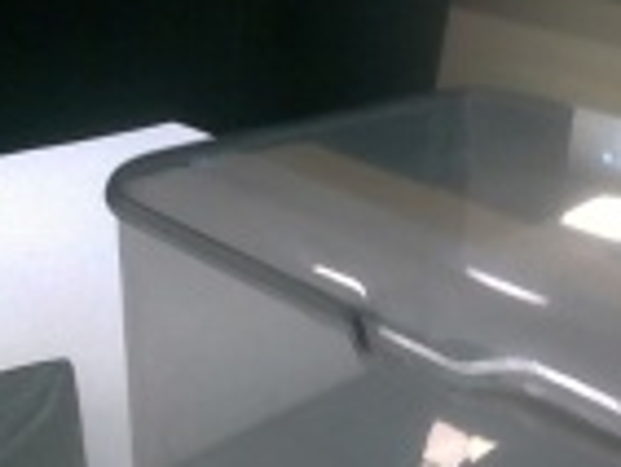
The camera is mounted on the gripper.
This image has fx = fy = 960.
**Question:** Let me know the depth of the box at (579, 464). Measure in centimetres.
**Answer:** 16.0 cm

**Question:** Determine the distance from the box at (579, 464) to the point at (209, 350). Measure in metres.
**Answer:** 0.104 m

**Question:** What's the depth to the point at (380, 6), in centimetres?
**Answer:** 142.3 cm

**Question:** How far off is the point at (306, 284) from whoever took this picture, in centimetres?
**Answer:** 20.2 cm

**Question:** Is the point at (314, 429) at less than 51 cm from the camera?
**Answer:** Yes

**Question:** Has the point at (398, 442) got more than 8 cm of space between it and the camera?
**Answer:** Yes

